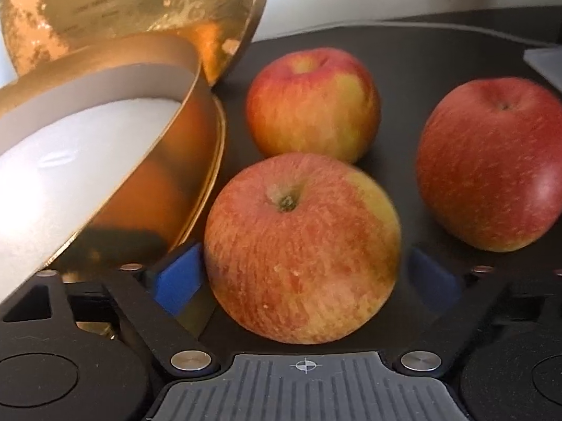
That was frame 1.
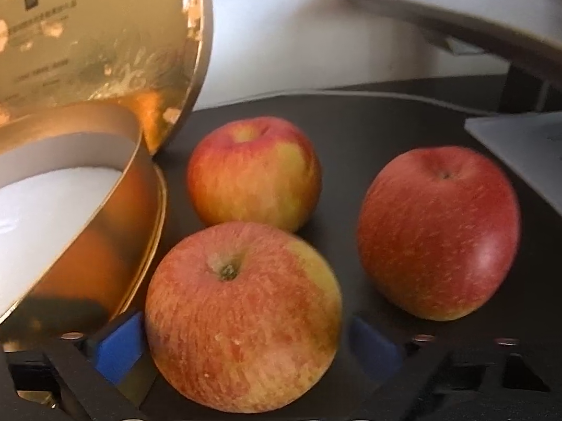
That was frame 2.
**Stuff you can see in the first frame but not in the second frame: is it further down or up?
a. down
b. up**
a

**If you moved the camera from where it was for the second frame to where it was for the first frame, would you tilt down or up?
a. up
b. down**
b

